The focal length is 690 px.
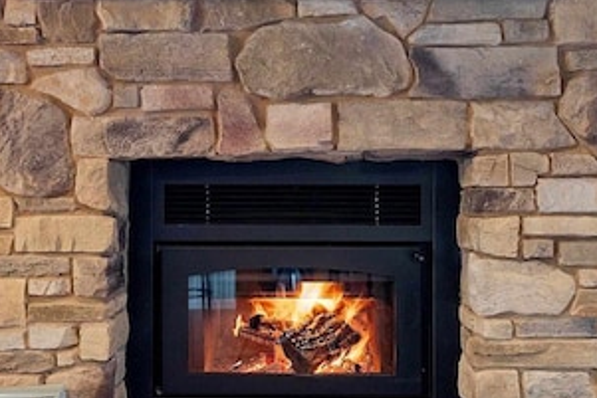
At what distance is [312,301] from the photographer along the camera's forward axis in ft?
7.06

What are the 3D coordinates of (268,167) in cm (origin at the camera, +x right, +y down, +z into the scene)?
(-9, -10, 205)

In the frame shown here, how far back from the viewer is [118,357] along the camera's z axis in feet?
6.50

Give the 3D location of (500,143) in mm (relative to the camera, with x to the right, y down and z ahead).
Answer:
(542, -149, 1855)

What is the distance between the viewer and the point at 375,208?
2.07 m

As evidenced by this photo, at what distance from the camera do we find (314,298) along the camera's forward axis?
2151mm

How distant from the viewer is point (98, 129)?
6.07 ft

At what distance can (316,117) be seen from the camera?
1.85 m

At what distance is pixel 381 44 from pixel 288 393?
1069mm

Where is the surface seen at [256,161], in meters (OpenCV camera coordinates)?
(-0.12, -0.11, 2.04)

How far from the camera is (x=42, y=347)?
186 centimetres

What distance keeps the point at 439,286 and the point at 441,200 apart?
257 mm

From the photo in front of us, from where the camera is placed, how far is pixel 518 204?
1865mm

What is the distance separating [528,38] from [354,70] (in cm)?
48

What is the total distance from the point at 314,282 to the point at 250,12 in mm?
833

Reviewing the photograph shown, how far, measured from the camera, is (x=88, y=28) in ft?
6.07

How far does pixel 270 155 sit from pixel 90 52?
562 millimetres

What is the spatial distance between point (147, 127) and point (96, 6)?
356mm
